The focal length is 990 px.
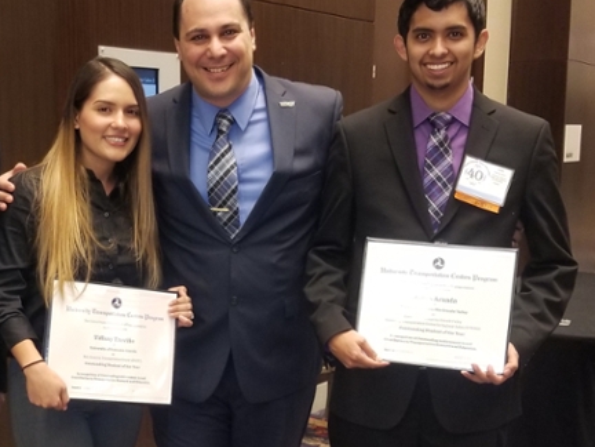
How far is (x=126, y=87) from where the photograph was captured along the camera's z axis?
214cm

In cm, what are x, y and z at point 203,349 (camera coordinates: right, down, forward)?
(-22, 29, 225)

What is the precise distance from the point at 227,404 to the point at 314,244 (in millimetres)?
432

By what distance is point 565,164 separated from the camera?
28.4 feet

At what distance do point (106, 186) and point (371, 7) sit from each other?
3.40 m

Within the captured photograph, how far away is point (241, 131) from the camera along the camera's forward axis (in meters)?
2.31

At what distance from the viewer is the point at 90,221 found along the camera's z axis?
6.91 feet

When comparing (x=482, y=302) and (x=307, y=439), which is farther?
(x=307, y=439)

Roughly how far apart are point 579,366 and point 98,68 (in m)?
2.39

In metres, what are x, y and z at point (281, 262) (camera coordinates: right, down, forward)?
(-0.04, 0.09, 2.26)

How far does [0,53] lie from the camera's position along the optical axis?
3470mm

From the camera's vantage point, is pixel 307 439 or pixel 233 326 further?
pixel 307 439

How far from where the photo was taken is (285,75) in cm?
462

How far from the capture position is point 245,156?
2.29 m

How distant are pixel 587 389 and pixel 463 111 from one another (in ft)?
6.59

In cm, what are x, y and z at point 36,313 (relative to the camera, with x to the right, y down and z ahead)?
(-57, 19, 210)

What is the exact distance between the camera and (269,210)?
2243mm

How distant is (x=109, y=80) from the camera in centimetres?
212

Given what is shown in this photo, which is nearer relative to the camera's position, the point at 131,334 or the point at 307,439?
the point at 131,334

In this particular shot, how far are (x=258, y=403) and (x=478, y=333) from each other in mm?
553

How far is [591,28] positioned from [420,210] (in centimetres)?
730
